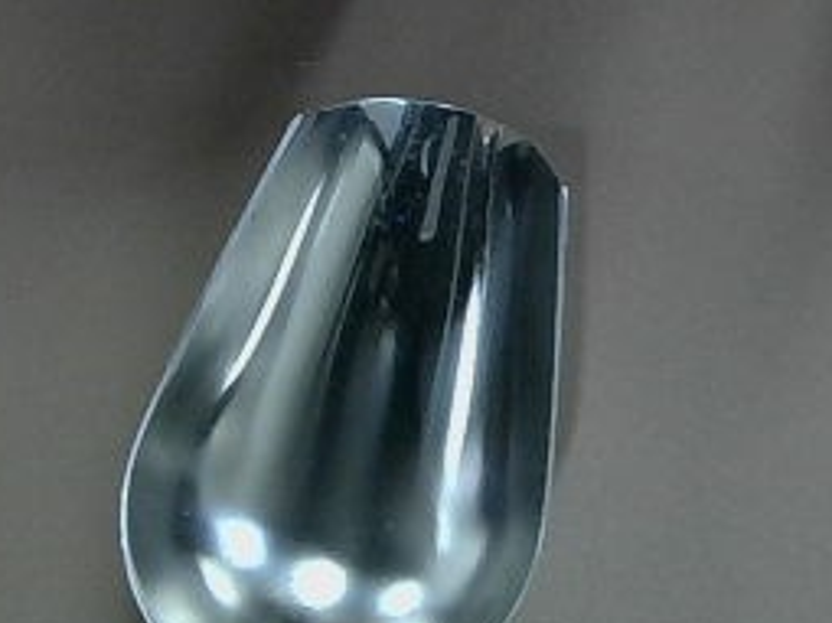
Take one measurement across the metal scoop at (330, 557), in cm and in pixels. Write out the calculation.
Physical size ≈ 9.4 cm
Edges: (121, 533), (523, 580)
Size in the image = √((523 - 121)² + (580 - 533)²) = 405 px
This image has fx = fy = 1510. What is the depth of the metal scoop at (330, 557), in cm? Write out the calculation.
Distance = focal length × physical size / size in the image = 1510 × 9.4 / 405 = 35.0 cm
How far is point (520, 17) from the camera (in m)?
0.386
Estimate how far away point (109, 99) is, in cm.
39.0
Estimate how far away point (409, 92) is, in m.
0.387
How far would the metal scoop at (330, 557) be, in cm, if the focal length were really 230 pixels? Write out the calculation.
Distance = focal length × physical size / size in the image = 230 × 9.4 / 405 = 5.3 cm
